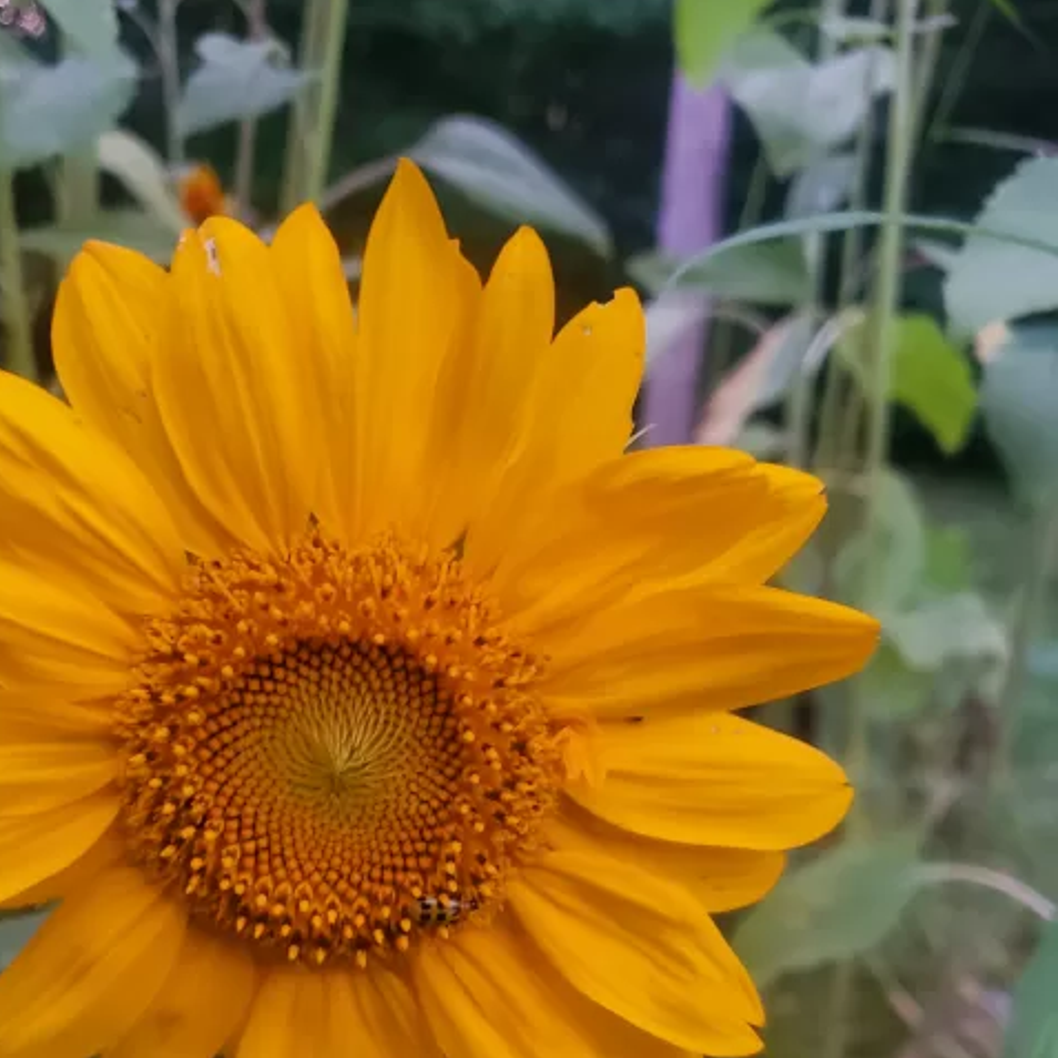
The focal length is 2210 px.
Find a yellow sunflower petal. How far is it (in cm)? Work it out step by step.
Location: (400, 358)
Endpoints: (373, 535), (422, 176)
Span in pixels = √((422 − 373)² + (535 − 176)²) = 362 px
Actual span ≈ 4.2 cm
Distance from the camera = focal length × actual span / span in pixels = 2210 × 4.2 / 362 = 25.6 cm
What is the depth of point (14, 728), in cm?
25.8
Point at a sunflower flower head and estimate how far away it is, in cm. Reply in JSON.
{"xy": [349, 706], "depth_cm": 27.6}
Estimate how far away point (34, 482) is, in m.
0.250
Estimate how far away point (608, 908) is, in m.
0.273
